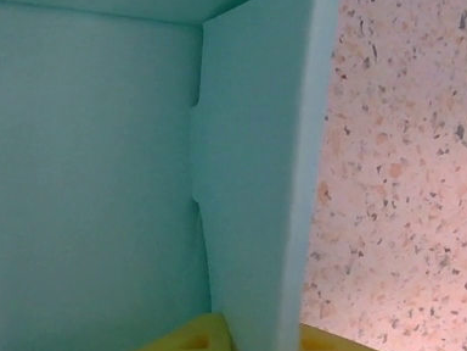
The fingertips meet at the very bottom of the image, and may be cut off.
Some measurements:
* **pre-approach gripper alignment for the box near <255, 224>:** left: 0 cm / up: 3 cm
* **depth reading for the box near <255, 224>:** 7 cm
